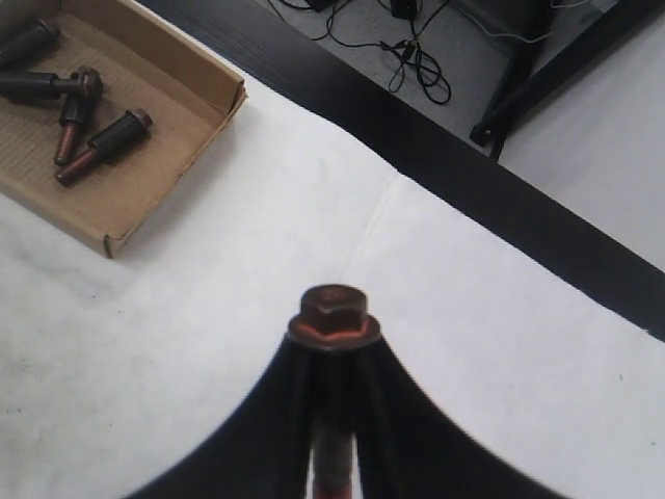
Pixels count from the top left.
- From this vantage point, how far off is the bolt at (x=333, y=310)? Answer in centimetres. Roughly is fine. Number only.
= 11
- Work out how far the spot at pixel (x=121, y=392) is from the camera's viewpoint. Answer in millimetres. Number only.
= 307
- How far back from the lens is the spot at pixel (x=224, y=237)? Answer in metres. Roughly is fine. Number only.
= 0.36
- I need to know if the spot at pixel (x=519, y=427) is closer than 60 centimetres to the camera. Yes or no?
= yes
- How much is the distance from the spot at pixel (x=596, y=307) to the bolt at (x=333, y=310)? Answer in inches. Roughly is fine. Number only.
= 17
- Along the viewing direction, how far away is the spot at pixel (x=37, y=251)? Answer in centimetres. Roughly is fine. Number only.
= 32
